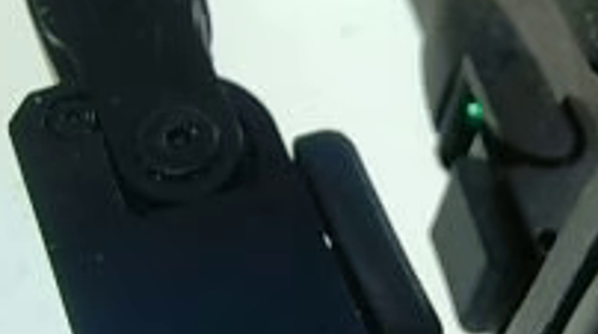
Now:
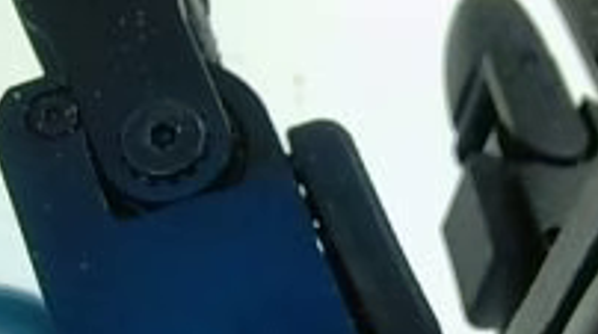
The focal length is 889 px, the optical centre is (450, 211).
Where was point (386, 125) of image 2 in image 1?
hidden
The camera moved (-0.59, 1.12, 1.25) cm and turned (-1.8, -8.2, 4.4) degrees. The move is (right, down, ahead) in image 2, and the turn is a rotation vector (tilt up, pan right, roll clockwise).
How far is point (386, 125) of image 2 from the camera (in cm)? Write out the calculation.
Match in image 1: hidden, so can't triangulate
Depth ≈ 36.4 cm
